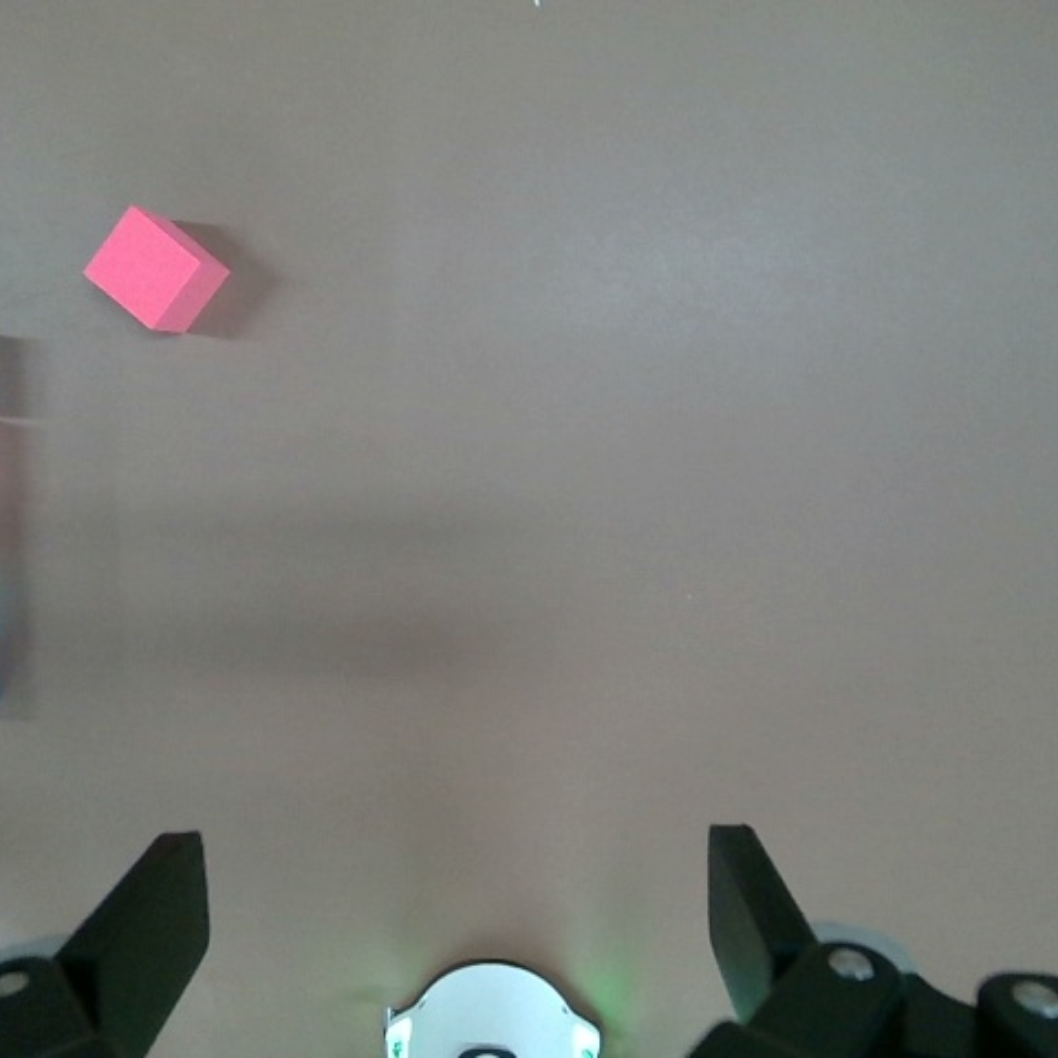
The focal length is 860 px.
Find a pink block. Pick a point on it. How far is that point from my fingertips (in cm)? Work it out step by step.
Where the fingertips would meet: at (458, 843), depth: about 16.4 cm
Pink block: at (153, 270), depth: about 58.3 cm
Forward = object depth - fingertip depth = 58.3 - 16.4 = 41.9 cm
Right of the fingertips: about -23.7 cm
Down from the fingertips: about -24.0 cm
Straight-line distance = sqrt(forward^2 + right^2 + down^2) = sqrt(41.9^2 + (-23.7)^2 + (-24.0)^2) = 53.8 cm
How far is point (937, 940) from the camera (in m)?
0.74
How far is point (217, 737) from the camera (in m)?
0.71
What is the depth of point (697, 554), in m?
0.68
